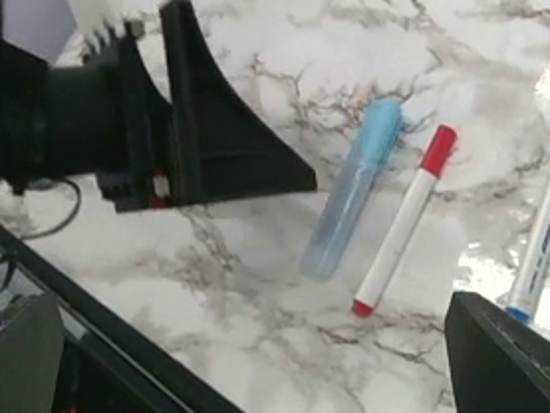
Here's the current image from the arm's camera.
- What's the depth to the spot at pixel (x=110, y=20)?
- 373 mm
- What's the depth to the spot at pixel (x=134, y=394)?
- 526 mm
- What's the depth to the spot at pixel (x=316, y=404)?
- 449 mm
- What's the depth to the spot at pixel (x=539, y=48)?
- 459 mm
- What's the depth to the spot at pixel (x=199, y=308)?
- 529 mm
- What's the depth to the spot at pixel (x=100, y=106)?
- 370 mm
